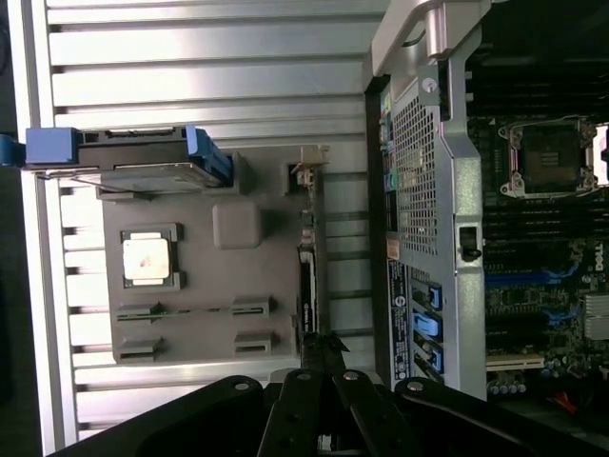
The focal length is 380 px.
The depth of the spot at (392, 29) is 0.26 m.
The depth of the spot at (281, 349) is 0.37 m.
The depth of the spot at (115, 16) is 0.37 m.
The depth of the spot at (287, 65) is 0.37 m.
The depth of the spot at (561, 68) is 0.36 m.
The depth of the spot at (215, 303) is 0.37 m.
